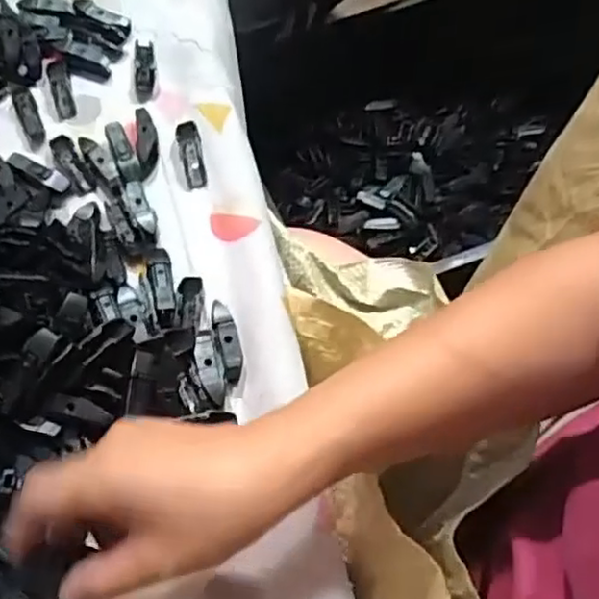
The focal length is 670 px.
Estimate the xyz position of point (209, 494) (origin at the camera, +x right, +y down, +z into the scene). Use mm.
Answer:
(-38, 81, 273)

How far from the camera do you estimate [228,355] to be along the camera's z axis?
416 mm

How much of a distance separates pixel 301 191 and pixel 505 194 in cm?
27.9

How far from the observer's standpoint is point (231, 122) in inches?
20.12

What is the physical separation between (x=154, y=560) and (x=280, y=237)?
0.329m

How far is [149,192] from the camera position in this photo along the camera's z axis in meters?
0.487

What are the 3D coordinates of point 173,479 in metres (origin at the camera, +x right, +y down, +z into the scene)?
(-0.053, 0.075, 0.271)

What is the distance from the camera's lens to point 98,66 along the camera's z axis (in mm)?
528

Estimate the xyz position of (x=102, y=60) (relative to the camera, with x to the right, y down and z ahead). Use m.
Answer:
(-0.156, -0.188, 0.526)

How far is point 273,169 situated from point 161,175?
0.494 m

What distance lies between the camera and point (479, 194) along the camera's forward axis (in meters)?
0.971

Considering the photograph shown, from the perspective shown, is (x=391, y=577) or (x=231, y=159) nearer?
(x=391, y=577)

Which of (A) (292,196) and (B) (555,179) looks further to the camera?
(A) (292,196)

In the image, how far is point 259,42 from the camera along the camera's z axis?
94.1cm

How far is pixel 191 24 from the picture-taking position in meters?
0.547

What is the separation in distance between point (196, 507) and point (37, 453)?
158mm

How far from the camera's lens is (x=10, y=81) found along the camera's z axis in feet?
1.726

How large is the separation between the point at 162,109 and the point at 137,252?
12.7cm

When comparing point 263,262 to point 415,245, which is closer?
point 263,262

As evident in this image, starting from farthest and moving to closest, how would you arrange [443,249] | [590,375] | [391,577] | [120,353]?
[443,249] → [120,353] → [391,577] → [590,375]

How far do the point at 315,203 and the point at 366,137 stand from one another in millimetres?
144

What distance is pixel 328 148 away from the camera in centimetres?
99.4

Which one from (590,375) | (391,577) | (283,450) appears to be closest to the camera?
(283,450)
